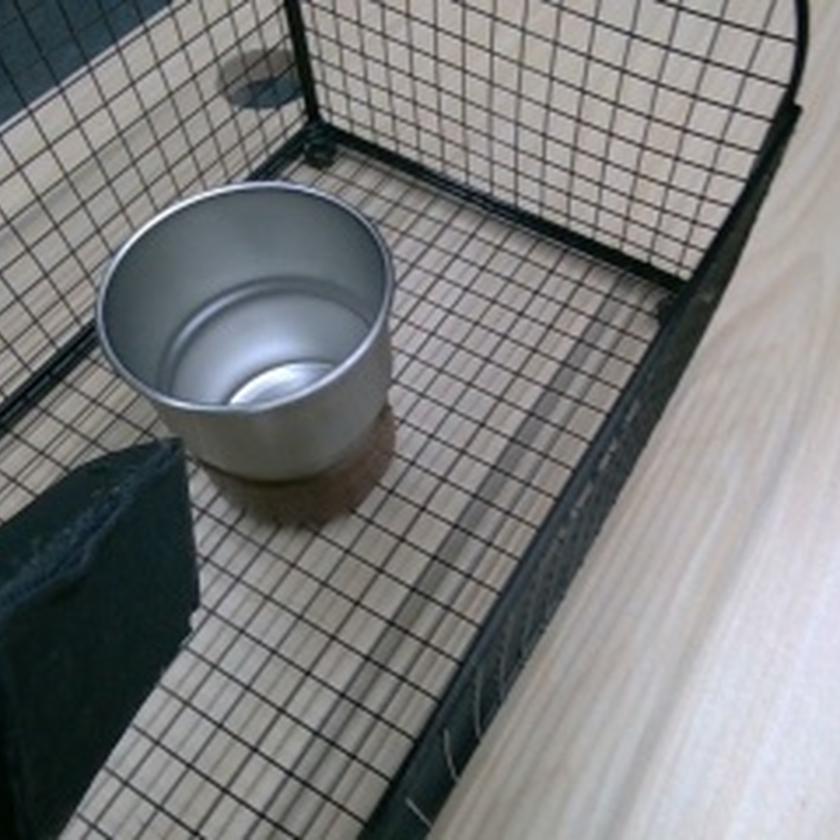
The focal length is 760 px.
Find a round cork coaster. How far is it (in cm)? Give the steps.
Position in the image: (330, 495)
Endpoints: (246, 507), (394, 451)
Size in the image = sqrt((394 - 246)^2 + (507 - 451)^2) = 158 px
Physical size: about 5.2 cm
Depth = focal length * physical size / size in the image = 760 * 5.2 / 158 = 25.0 cm
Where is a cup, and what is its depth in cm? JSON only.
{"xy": [253, 323], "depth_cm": 25.7}
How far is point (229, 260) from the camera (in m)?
0.24
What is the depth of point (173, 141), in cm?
35.8
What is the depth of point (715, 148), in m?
0.37
